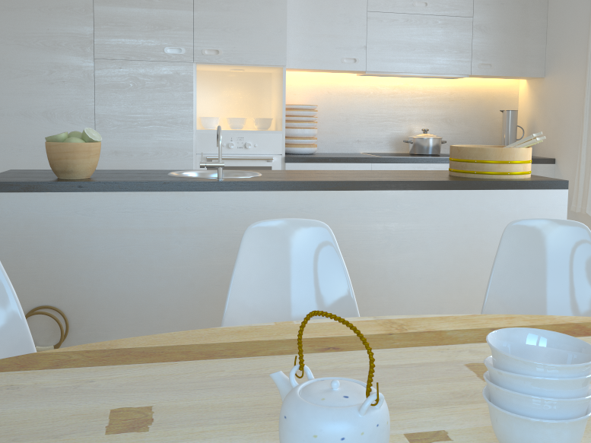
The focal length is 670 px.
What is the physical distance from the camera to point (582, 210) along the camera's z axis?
4359 millimetres

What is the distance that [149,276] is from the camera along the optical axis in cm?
264

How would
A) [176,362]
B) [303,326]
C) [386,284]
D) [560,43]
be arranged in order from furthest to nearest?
[560,43], [386,284], [176,362], [303,326]

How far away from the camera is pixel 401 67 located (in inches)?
186

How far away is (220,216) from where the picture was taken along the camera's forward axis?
8.71 ft

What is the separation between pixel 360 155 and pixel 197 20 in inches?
58.0

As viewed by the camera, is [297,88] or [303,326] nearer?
[303,326]

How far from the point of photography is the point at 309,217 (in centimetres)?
272

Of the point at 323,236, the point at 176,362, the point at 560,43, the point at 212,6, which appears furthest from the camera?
the point at 560,43

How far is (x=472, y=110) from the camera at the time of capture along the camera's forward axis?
5276mm

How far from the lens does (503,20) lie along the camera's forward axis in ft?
15.8

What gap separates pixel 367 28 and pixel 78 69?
6.38ft

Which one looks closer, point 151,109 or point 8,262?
point 8,262

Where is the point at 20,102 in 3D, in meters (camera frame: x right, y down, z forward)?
(-1.67, -0.73, 4.15)

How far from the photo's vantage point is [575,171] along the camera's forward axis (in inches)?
180

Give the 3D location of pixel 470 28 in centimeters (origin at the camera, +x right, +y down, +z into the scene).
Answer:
(127, -141, 477)

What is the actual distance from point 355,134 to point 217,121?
1114 millimetres

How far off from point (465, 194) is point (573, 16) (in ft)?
8.16

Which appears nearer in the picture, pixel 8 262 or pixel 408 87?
pixel 8 262

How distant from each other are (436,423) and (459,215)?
187 cm

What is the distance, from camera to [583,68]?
14.6ft

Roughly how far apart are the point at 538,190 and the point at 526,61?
2.37 meters

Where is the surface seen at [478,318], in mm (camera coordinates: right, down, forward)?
(439, 231, 1605)
